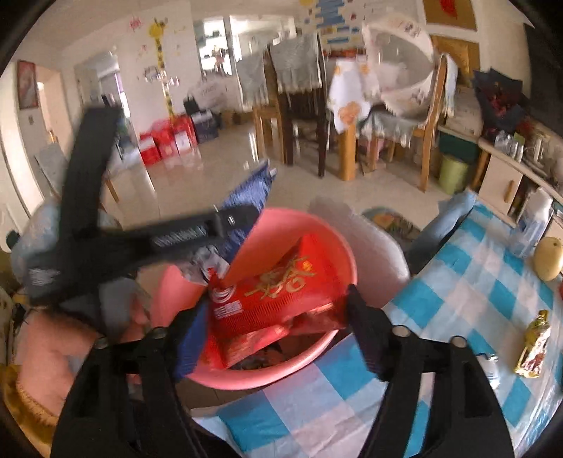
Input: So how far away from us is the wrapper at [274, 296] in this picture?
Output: It's 10.0 cm away.
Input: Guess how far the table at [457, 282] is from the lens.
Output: Looks like 21.9 cm.
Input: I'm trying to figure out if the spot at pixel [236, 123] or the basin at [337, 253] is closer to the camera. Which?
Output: That's the basin at [337, 253].
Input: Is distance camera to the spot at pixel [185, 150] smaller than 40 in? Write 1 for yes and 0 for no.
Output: 0
